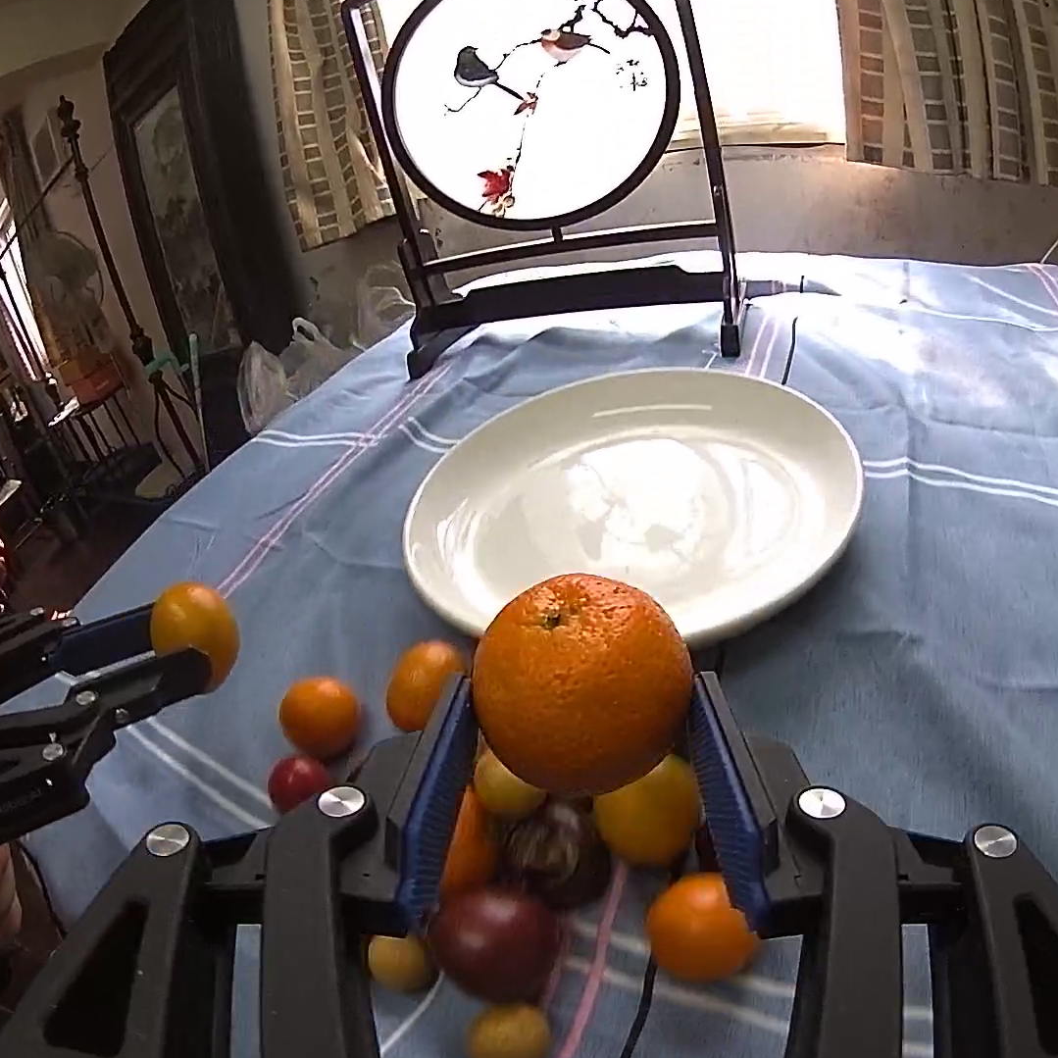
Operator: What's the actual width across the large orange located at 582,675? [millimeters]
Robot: 41 millimeters
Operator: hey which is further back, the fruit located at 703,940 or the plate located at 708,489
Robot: the plate
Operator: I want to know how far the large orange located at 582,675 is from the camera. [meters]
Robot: 0.102 meters
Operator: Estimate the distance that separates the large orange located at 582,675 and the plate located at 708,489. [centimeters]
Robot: 26.6 centimeters
